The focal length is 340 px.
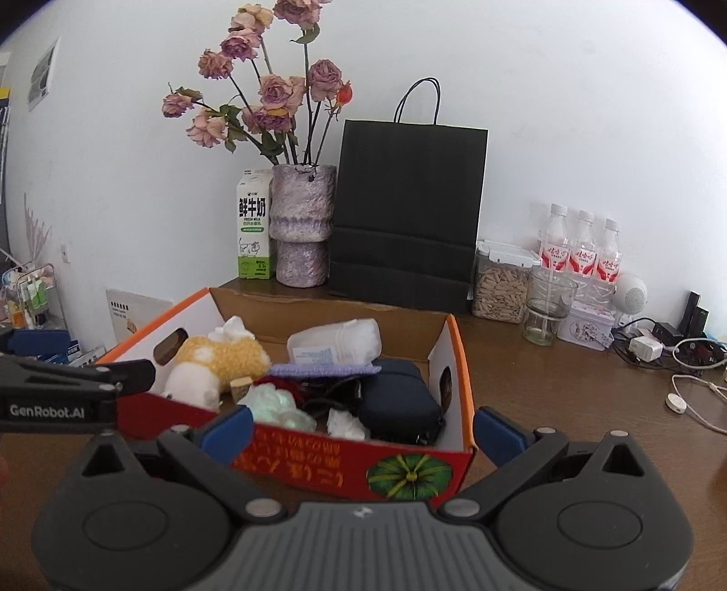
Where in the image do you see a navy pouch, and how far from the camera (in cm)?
(400,400), 27.7 cm

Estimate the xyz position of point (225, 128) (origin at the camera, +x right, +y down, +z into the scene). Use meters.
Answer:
(-0.248, -0.355, 0.488)

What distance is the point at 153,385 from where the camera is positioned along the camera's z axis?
0.303 m

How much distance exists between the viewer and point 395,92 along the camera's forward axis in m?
0.547

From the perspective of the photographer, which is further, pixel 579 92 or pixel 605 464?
pixel 579 92

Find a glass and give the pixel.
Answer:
(545, 309)

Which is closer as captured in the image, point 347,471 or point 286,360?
point 347,471

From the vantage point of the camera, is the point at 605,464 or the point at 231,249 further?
the point at 231,249

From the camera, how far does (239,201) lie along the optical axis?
62.5cm

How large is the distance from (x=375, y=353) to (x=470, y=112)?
0.509m

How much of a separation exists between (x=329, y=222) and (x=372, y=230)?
0.097m

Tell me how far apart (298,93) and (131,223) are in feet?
2.562

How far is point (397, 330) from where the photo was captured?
16.17 inches

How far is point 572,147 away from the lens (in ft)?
1.622

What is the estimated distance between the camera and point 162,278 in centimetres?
91.1

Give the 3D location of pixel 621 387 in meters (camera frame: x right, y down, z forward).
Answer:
(0.384, 0.087, 0.393)

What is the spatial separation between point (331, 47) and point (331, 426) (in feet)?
2.383

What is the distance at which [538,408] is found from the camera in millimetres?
351

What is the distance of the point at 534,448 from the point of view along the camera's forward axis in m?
0.076
